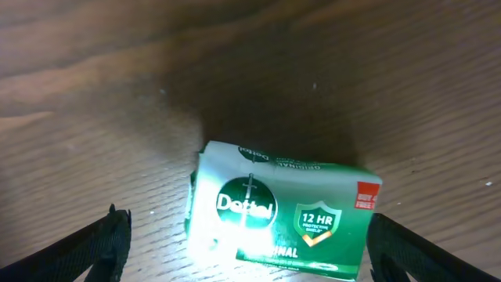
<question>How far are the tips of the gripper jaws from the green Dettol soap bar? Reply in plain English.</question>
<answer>The straight-line distance between the gripper tips and the green Dettol soap bar is 1 in.</answer>
